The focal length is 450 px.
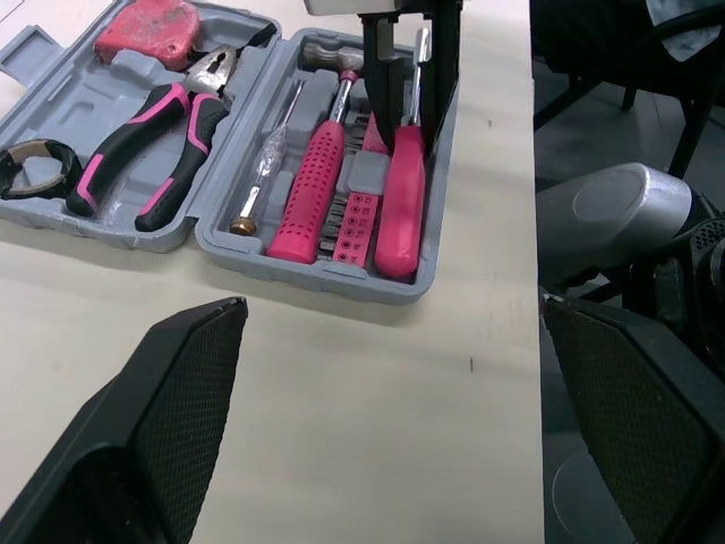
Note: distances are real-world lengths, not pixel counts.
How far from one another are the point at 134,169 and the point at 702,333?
33.7 centimetres

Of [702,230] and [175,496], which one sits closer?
[175,496]

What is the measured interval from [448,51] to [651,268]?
0.211 metres

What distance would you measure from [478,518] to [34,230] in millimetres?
256

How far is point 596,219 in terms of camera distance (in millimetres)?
375

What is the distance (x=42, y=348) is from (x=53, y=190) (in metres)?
0.083

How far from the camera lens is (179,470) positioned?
6.8 centimetres

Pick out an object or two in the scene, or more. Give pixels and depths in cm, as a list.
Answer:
- slim screwdriver [267, 166]: 25.0 cm
- dark tape roll [31, 170]: 23.7 cm
- red tape measure [146, 28]: 29.4 cm
- pliers [159, 130]: 26.1 cm
- pink bit holder [357, 221]: 23.3 cm
- hammer [316, 181]: 24.3 cm

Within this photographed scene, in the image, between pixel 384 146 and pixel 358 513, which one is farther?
pixel 384 146

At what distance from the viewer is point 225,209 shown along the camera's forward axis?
0.229 m

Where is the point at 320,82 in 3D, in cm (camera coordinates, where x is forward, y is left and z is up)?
(29.1, 2.9, 12.5)

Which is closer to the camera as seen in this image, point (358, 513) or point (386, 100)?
point (358, 513)

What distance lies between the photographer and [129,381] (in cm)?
6.4

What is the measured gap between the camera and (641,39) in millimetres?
852

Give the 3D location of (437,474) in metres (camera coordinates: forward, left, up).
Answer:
(0.189, -0.032, -0.086)

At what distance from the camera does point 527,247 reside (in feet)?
0.841

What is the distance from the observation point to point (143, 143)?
10.00 inches

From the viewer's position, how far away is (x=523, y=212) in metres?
0.270
